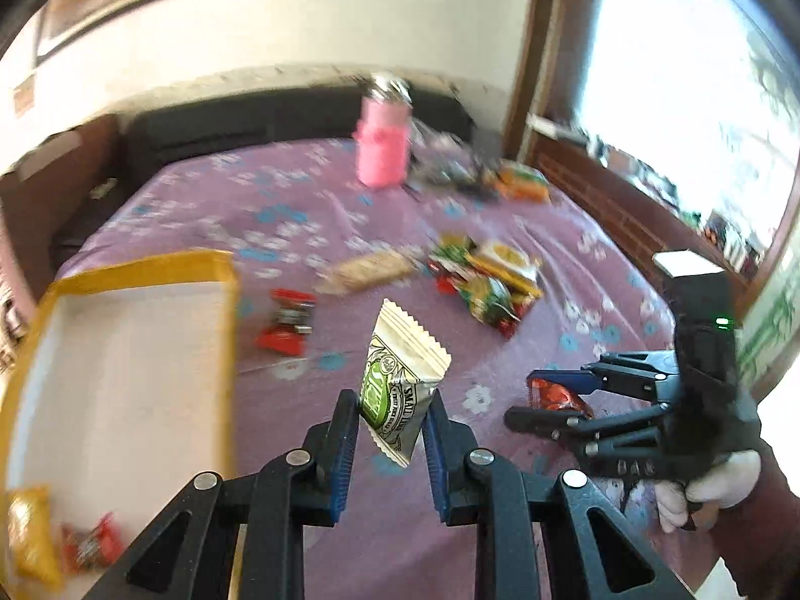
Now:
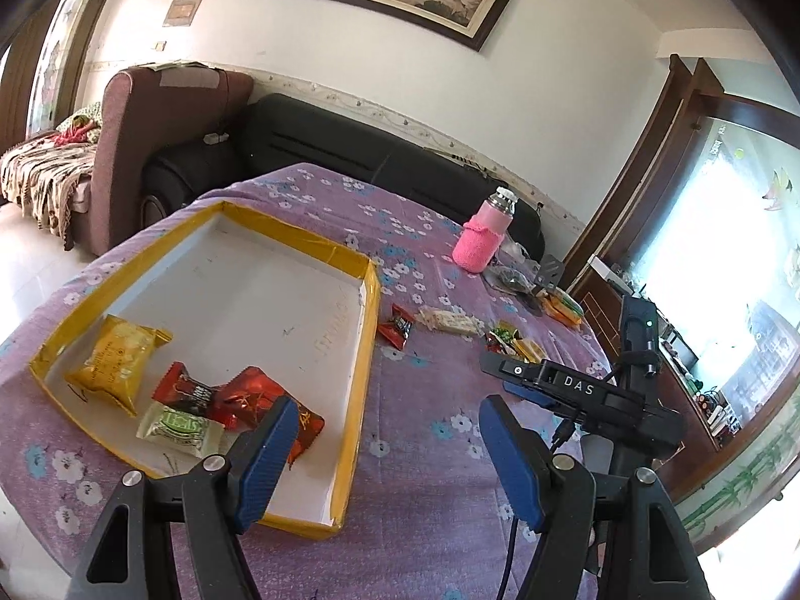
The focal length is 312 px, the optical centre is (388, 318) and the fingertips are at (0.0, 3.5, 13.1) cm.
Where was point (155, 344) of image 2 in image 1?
[41, 505]
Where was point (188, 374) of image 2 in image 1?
[74, 530]
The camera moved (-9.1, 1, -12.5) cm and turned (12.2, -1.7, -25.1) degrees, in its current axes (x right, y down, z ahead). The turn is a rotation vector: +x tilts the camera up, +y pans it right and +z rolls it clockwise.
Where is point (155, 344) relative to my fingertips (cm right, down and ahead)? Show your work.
Same point in image 1: (41, 505)
Lens distortion: too large to triangulate
Depth ≈ 18.8 cm
Right of the camera ≈ -17.7 cm
Down from the camera ≈ 2.0 cm
Offset = (right, down, depth) − fingertips = (-17.7, 2.0, 18.8) − (0.0, 3.5, 13.1) = (-17.7, -1.5, 5.7) cm
Between the fingers? no
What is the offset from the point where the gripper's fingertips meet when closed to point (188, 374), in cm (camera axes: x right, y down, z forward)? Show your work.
Same point in image 1: (74, 530)
Lens distortion: too large to triangulate
Depth ≈ 19.5 cm
Right of the camera ≈ -14.9 cm
Down from the camera ≈ 4.2 cm
Offset = (right, down, depth) − fingertips = (-14.9, 4.2, 19.5) − (0.0, 3.5, 13.1) = (-14.9, 0.7, 6.4) cm
Between the fingers? no
